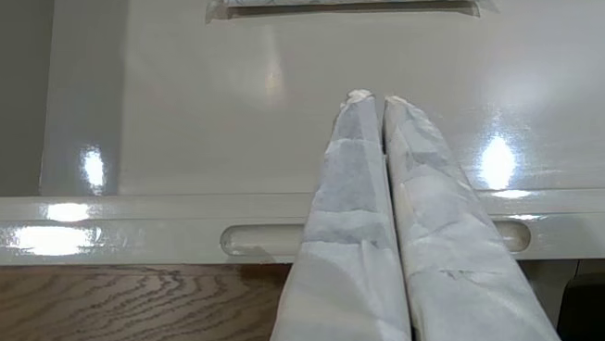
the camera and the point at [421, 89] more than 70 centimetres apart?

nope

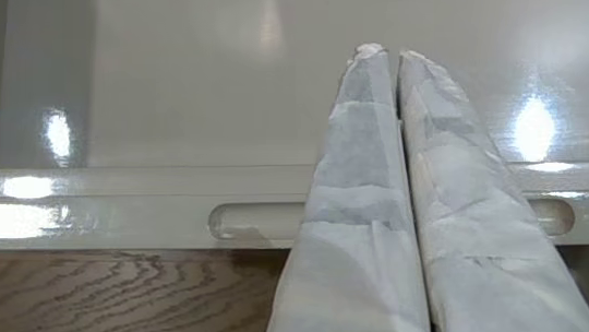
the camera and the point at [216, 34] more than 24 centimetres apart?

yep

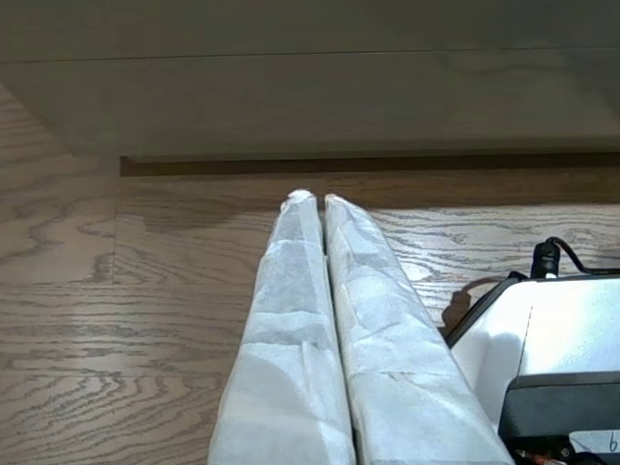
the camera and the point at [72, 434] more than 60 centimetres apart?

yep

